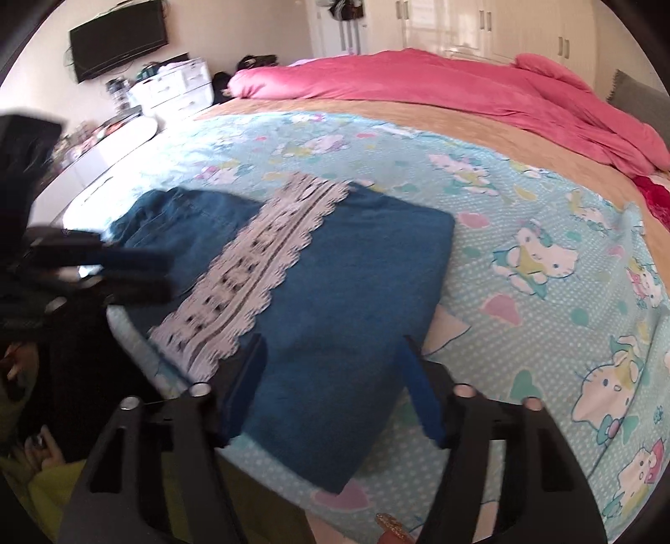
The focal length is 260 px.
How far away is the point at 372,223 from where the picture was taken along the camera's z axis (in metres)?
0.203

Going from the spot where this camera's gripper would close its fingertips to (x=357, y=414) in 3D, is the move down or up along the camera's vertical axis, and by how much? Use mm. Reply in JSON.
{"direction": "down", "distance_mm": 34}

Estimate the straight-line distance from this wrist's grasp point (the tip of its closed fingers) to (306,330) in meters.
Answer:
0.029

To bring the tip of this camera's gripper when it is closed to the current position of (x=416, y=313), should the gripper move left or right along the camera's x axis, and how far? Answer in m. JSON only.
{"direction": "right", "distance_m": 0.052}

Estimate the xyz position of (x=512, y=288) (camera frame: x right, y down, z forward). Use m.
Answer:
(0.147, 0.010, 0.173)

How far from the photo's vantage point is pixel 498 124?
489 millimetres

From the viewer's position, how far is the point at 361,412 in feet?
0.383

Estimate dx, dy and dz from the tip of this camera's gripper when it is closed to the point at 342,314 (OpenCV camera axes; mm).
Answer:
(5, -13, 28)

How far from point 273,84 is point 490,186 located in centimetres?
82.8

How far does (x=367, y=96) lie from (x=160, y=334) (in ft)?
2.491

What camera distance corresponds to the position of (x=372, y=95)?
1.984 feet

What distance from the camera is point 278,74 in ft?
2.285

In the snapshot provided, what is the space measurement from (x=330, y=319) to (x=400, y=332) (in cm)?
4.3

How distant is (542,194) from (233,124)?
70.3 cm

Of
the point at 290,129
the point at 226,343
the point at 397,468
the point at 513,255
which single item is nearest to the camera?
the point at 397,468

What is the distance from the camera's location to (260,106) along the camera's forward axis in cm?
68.7

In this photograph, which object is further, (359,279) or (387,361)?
(359,279)

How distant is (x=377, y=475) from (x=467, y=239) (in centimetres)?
20.7

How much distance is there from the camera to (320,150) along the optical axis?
0.373m

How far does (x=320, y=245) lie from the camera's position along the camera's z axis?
0.190 m

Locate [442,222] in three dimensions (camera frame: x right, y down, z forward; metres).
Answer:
(0.096, -0.046, 0.207)

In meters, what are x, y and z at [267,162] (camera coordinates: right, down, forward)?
(-0.102, -0.179, 0.369)

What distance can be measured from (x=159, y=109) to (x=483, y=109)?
68.45 inches

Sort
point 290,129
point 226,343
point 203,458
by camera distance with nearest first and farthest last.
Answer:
point 203,458 < point 226,343 < point 290,129

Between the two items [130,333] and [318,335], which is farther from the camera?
[130,333]

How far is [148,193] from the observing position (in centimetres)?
25.4

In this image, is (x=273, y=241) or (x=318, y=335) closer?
(x=318, y=335)
